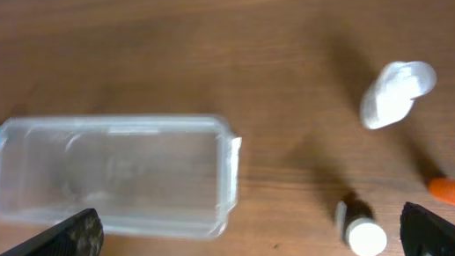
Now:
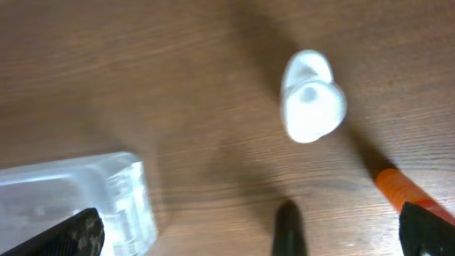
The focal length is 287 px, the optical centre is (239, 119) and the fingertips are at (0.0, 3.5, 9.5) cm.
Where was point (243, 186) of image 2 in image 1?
[316, 174]
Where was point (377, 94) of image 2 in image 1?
[434, 118]
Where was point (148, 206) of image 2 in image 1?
[236, 176]
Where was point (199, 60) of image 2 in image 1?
[300, 73]
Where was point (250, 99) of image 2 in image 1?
[334, 107]
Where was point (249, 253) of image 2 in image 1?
[311, 234]
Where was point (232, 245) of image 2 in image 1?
[298, 225]
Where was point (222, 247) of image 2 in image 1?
[288, 225]
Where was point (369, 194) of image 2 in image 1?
[421, 197]
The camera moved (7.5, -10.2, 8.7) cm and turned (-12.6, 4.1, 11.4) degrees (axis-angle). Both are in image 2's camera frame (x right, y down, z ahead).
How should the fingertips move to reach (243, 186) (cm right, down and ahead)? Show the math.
In image 1: (316, 174)
Lens distortion: small
Corrected for the turn = (316, 174) rotated by (12.6, -4.1, -11.4) degrees = (296, 96)
Parallax in y = 96 − 186 = -90 px
Pixels from centre = 96 − 119 = -23 px
Depth = (focal length × move down − pixels from centre × move ahead) / parallax = (287 × (-10.2) − (-23) × 8.7) / (-90) = (-2927.4 − (-200.1)) / (-90) = -2727.3 / (-90) = 30.3 cm
Right of the camera = (x − centre x) × depth / focal length = (243 − 239) × 30.3 / 287 = 0.4 cm
Down from the camera = (y − centre y) × depth / focal length = (186 − 119) × 30.3 / 287 = 7.1 cm
From the fingertips = (right, down, depth) − fingertips = (0.4, 7.1, 30.3) − (0.0, 3.5, 9.5) = (0.4, 3.6, 20.8) cm
Between the fingers? no
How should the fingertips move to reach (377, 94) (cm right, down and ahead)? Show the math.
In image 1: (434, 118)
Lens distortion: small
Corrected for the turn = (434, 118) rotated by (12.6, -4.1, -11.4) degrees = (402, 19)
Parallax in y = 19 − 94 = -75 px
Pixels from centre = 19 − 119 = -100 px
Depth = (focal length × move down − pixels from centre × move ahead) / parallax = (287 × (-10.2) − (-100) × 8.7) / (-75) = (-2927.4 − (-870)) / (-75) = -2057.4 / (-75) = 27.4 cm
Right of the camera ≈ 13.4 cm
Down from the camera ≈ -2.4 cm
From the fingertips = (right, down, depth) − fingertips = (13.4, -2.4, 27.4) − (0.0, 3.5, 9.5) = (13.4, -5.9, 17.9) cm
Between the fingers? no
